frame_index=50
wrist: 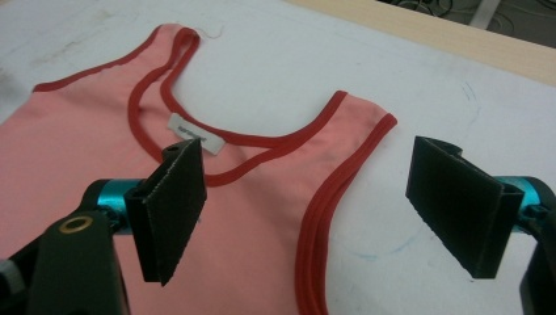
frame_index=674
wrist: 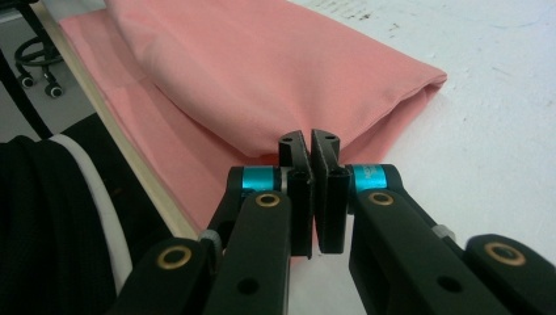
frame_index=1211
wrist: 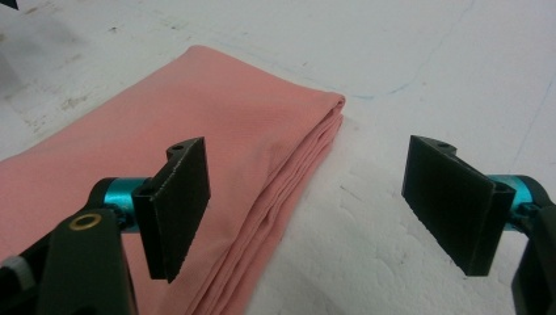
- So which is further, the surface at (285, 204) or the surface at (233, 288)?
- the surface at (285, 204)
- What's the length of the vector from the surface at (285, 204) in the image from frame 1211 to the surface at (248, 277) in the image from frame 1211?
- 4.2 cm
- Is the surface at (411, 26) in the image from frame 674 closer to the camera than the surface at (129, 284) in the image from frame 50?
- no
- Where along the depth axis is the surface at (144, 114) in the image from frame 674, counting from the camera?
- 20.3 cm
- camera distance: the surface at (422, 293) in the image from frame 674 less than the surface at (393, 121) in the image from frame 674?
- yes
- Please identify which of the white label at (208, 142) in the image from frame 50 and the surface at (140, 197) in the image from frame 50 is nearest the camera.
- the surface at (140, 197) in the image from frame 50
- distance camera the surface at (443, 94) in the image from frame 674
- 20.2 cm
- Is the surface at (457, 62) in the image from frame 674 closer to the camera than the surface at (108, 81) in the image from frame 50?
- yes
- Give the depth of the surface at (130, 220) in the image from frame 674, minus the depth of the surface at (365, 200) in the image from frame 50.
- 4.9 cm
